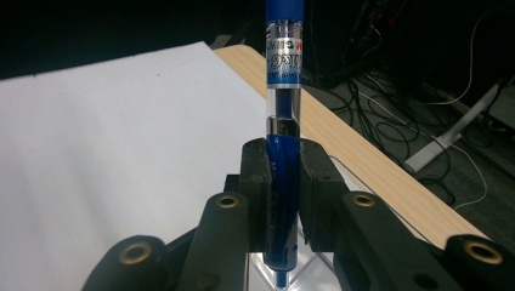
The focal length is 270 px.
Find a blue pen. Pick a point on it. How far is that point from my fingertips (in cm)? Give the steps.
Where the fingertips would meet: at (277, 160), depth ≈ 11.2 cm
Blue pen: at (279, 230), depth ≈ 9.5 cm
Forward = object depth − fingertip depth = 9.5 − 11.2 = -1.7 cm
Right of the fingertips ≈ -0.1 cm
Down from the fingertips ≈ 2.4 cm
Total distance = √(forward² + right² + down²) = √((-1.7)² + (-0.1)² + 2.4²) = 2.9 cm
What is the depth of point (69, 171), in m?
0.252
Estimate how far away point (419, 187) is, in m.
0.336
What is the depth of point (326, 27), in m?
1.367
